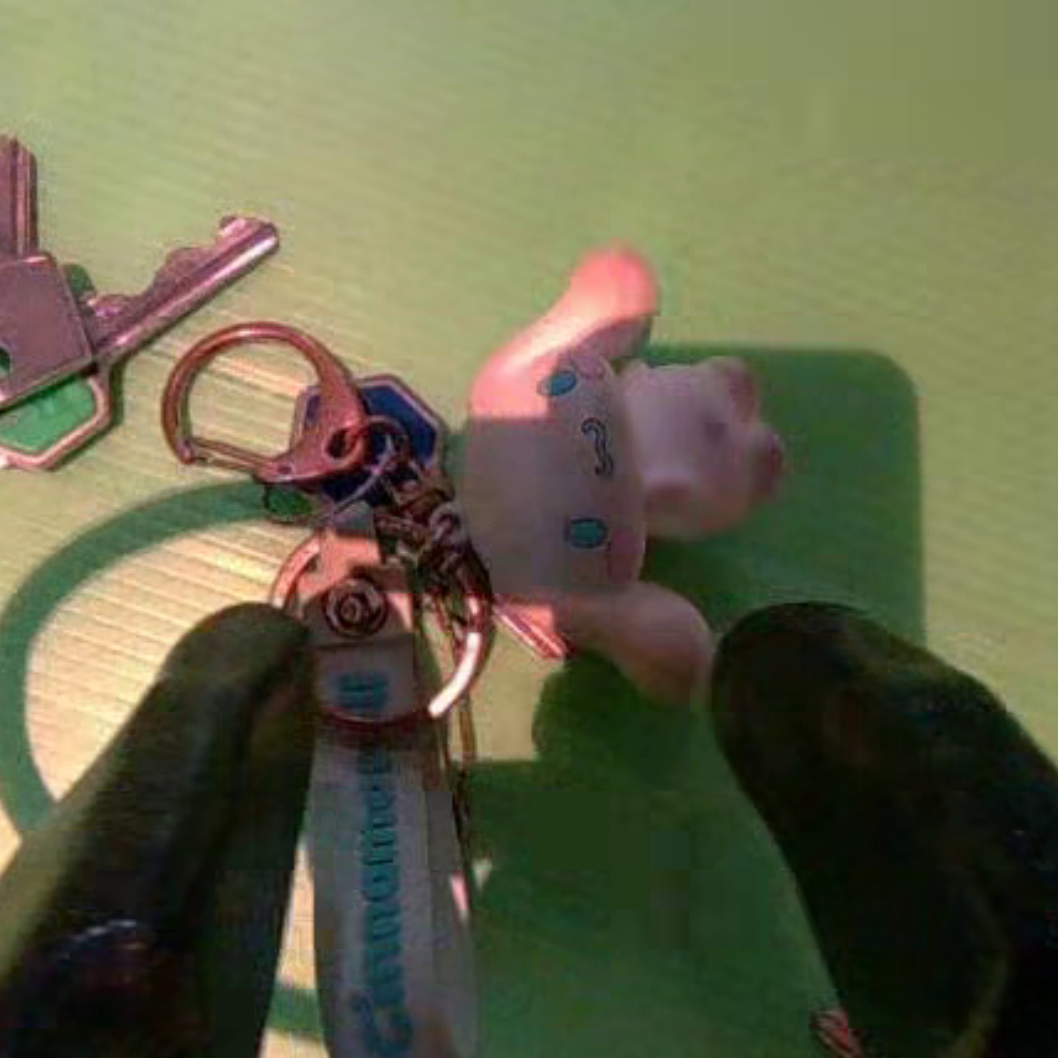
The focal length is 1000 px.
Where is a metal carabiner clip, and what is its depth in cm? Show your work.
Location: (334, 446)
Edges: (264, 322), (264, 483)
Apparent size = 483 - 322 = 161 px
Real size ≈ 2.2 cm
Depth = focal length · real size / apparent size = 1000 · 2.2 / 161 = 13.7 cm
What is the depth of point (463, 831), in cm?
12.2
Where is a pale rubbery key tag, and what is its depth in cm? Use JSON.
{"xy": [394, 945], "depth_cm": 10.4}
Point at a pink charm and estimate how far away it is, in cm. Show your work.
Location: (592, 458)
Edges: (473, 412), (748, 511)
Apparent size = √((748 - 473)² + (511 - 412)²) = 292 px
Real size ≈ 3.5 cm
Depth = focal length · real size / apparent size = 1000 · 3.5 / 292 = 12.0 cm
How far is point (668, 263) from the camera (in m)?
0.138
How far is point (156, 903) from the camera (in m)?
0.061
